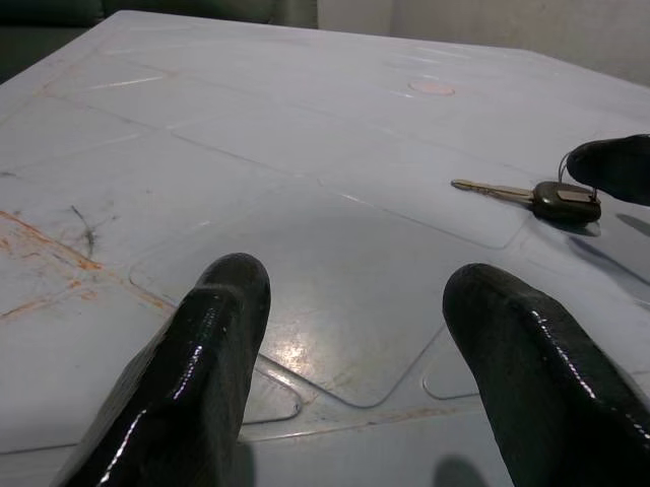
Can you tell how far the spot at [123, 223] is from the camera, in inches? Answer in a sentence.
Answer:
The estimated depth of the spot at [123, 223] from the camera is 7.1 inches.
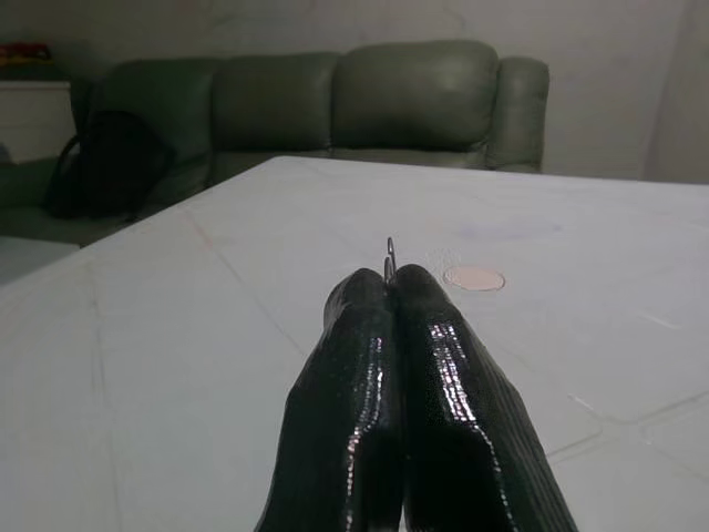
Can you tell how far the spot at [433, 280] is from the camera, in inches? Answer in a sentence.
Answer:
The estimated depth of the spot at [433, 280] from the camera is 3.6 inches.
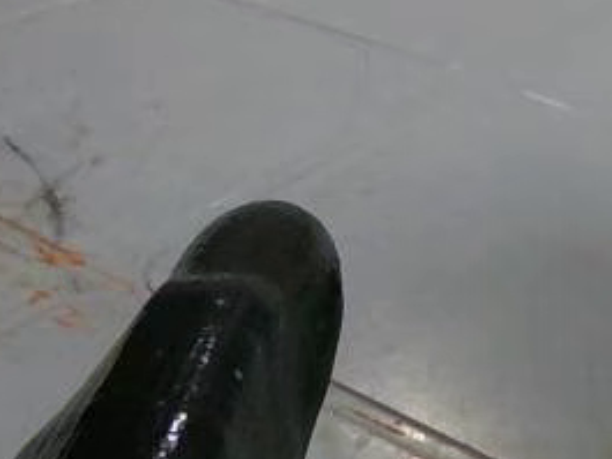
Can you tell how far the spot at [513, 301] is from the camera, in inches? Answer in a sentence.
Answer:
The estimated depth of the spot at [513, 301] from the camera is 6.8 inches.
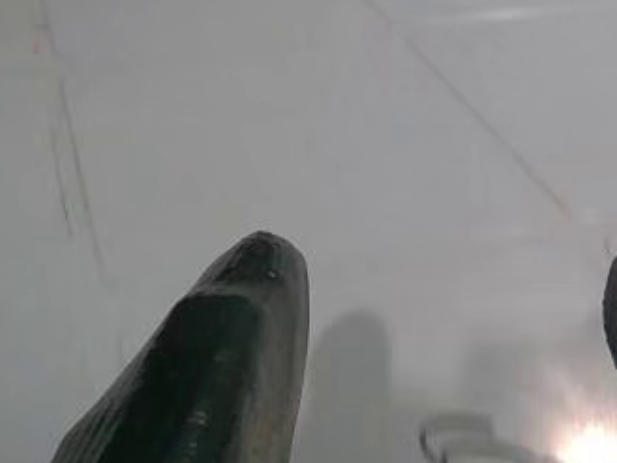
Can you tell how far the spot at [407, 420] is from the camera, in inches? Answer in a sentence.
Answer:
The estimated depth of the spot at [407, 420] from the camera is 5.5 inches.
